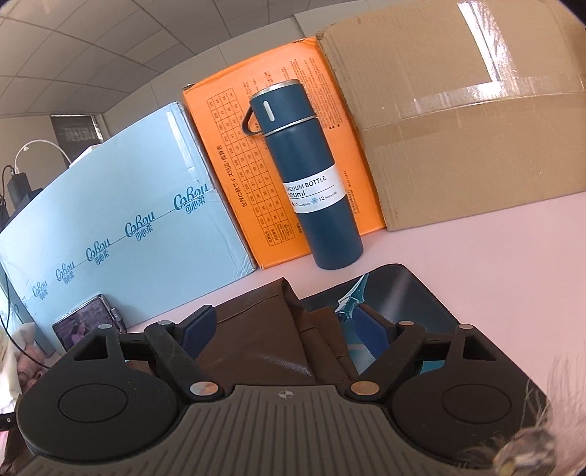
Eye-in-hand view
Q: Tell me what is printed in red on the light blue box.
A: The print on it is dark blue, not red.
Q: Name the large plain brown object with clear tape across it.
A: A cardboard box
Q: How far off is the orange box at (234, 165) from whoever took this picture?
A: 361 millimeters
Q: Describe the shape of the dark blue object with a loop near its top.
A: It is a tall, narrow cylinder.
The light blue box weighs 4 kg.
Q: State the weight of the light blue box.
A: 4 kg
